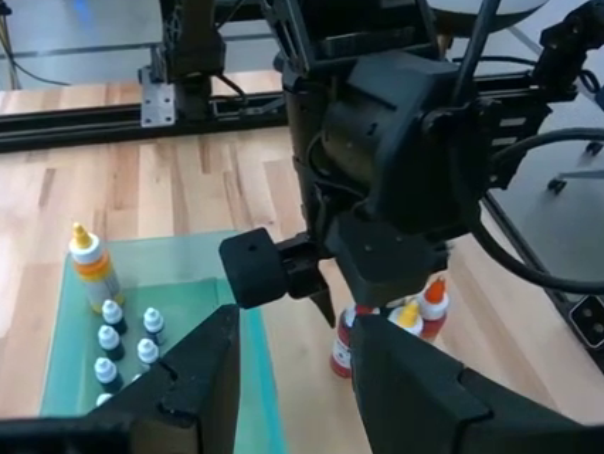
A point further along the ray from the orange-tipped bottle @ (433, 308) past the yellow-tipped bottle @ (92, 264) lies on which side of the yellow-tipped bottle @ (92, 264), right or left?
Left.
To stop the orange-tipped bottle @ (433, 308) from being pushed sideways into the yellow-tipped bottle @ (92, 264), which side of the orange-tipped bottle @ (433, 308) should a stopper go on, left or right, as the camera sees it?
Left.
